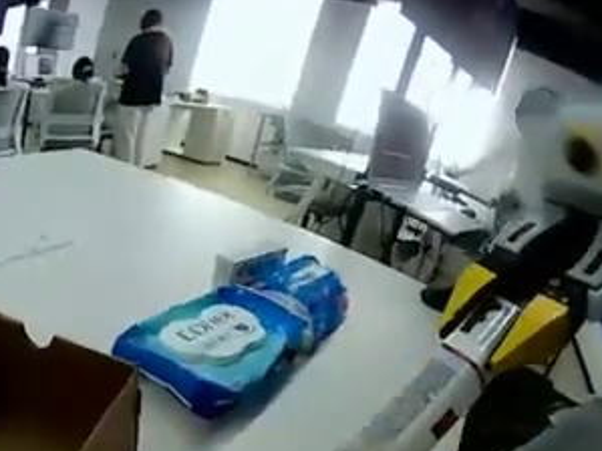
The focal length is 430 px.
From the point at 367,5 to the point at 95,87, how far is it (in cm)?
277.4

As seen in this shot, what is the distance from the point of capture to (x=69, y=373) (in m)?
0.23

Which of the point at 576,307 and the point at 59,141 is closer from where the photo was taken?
the point at 576,307

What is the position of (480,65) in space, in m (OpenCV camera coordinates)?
(0.470, -0.450, 1.014)

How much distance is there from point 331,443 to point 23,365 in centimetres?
25.6

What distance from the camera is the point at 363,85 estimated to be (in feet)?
13.67

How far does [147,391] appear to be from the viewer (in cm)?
32.4

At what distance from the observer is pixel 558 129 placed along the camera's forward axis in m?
0.22

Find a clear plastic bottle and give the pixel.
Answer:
[411,421]

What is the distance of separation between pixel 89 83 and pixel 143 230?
263.2cm

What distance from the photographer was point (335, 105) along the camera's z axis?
429.5 cm

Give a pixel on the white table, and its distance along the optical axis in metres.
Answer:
(25, 234), 0.527 metres

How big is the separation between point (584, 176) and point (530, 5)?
12.811 feet

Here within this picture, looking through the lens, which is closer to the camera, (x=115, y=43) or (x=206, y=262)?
(x=206, y=262)

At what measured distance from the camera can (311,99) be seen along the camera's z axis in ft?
14.30

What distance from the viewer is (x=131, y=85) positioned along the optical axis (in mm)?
2996

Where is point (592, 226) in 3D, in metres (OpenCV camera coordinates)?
(0.187, -0.010, 0.228)

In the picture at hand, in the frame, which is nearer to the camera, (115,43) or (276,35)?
(276,35)

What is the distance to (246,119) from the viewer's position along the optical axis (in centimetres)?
444.7
